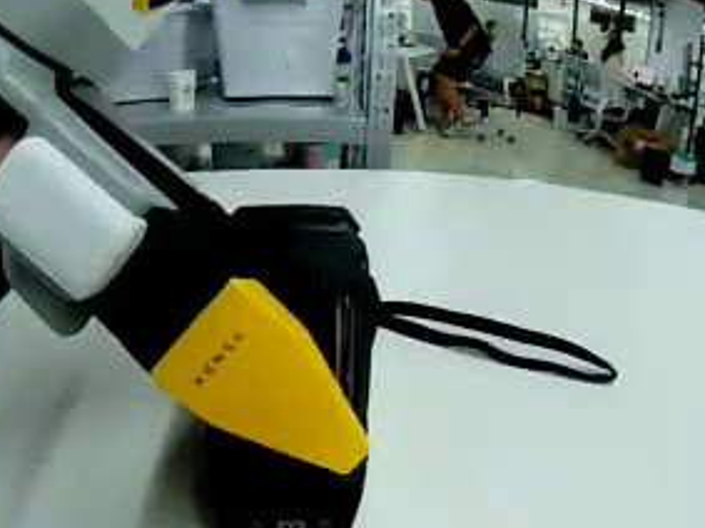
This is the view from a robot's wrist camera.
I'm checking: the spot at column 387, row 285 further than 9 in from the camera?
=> yes
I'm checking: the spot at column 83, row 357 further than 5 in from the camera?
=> yes
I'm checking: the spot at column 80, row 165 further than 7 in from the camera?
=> no
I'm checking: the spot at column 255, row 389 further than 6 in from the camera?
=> no
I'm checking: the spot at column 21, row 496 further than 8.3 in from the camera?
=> no
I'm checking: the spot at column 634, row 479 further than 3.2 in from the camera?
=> yes
